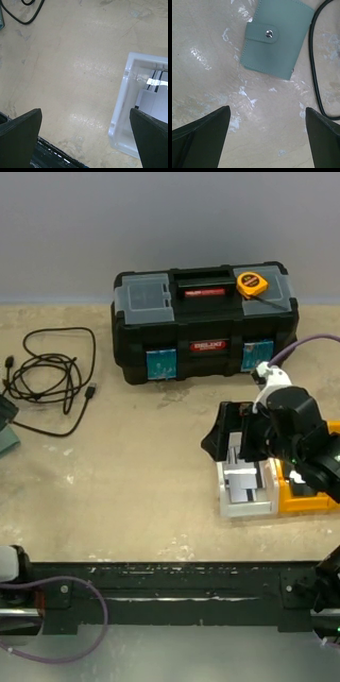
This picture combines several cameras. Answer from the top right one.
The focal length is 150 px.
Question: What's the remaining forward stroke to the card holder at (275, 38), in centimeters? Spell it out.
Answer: Ten centimetres.

